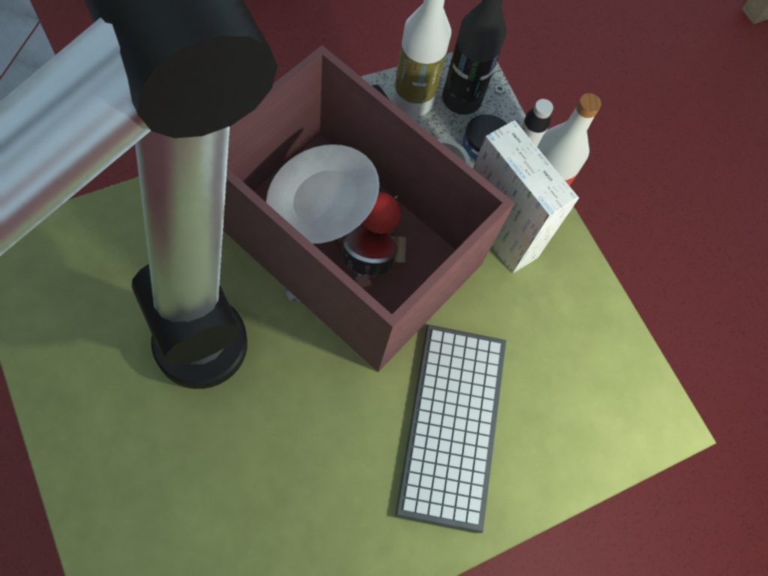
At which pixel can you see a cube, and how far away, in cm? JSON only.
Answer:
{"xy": [364, 282], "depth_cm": 123.0}

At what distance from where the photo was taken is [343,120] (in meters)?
1.25

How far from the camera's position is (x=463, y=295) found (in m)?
1.26

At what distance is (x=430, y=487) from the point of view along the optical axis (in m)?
1.13

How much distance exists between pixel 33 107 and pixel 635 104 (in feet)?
6.68

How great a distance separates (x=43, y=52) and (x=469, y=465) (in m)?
1.62

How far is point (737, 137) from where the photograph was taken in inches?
88.84

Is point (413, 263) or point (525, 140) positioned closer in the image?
point (525, 140)

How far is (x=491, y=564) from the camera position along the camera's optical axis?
1741mm

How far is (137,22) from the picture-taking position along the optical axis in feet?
1.72

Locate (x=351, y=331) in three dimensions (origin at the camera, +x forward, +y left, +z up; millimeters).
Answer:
(1149, 49, -66)

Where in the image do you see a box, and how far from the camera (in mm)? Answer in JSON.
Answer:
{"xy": [528, 192], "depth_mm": 1108}

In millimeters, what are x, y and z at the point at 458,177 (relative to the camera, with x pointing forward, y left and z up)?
(1120, -110, 162)

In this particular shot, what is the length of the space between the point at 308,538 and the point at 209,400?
25.3cm

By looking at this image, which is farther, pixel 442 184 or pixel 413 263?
pixel 413 263

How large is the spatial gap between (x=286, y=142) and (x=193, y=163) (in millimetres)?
611

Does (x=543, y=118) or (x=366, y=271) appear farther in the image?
(x=543, y=118)

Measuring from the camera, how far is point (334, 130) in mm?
1299

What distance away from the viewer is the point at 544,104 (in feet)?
4.21
